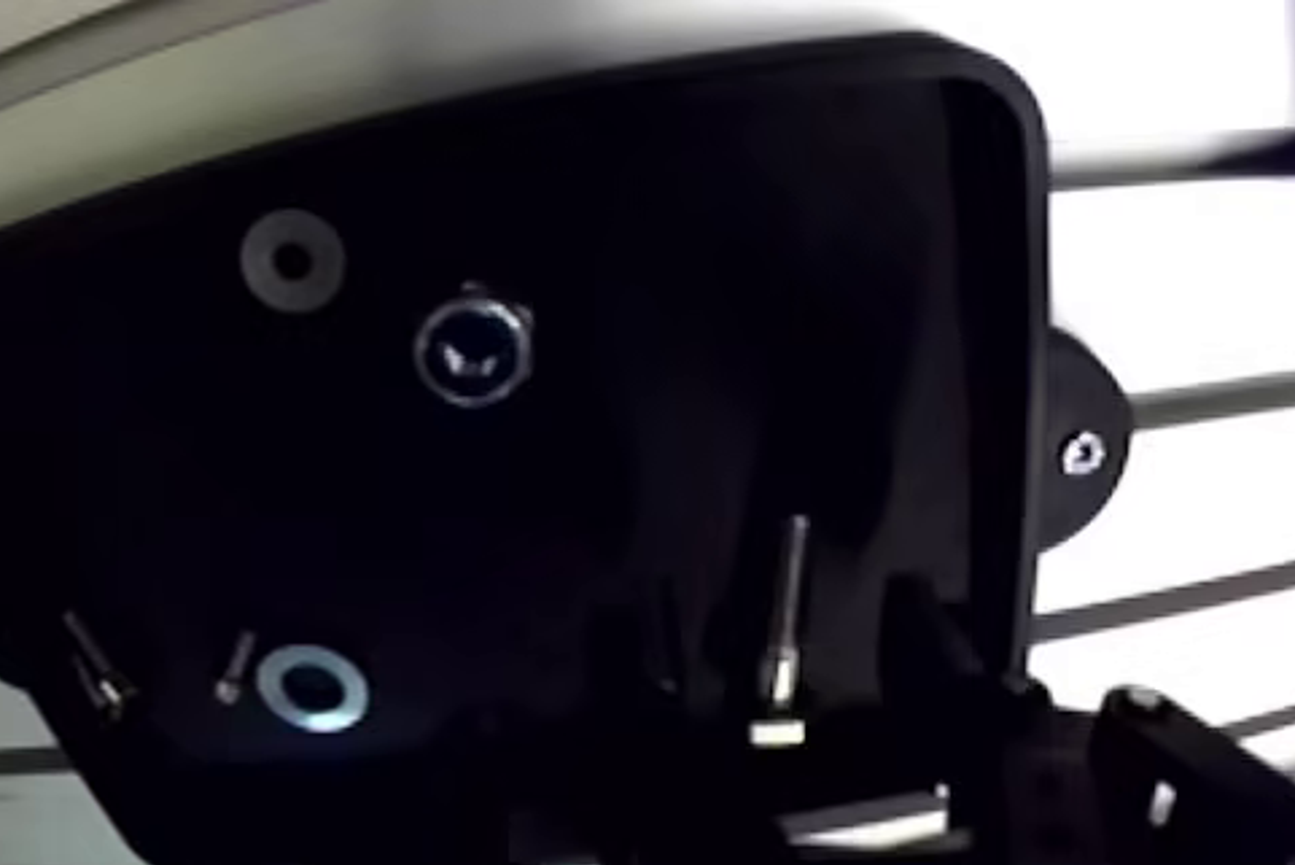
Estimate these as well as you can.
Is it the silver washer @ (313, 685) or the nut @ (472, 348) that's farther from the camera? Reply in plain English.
As for the silver washer @ (313, 685) and the nut @ (472, 348), the farther away is the silver washer.
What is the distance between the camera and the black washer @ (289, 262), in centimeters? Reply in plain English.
The camera sees the black washer @ (289, 262) at a depth of 15.7 cm.
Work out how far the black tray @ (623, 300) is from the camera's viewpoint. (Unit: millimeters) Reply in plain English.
The black tray @ (623, 300) has a depth from the camera of 160 mm.
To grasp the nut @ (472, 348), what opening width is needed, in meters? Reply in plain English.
For the nut @ (472, 348), the width is 0.018 m.
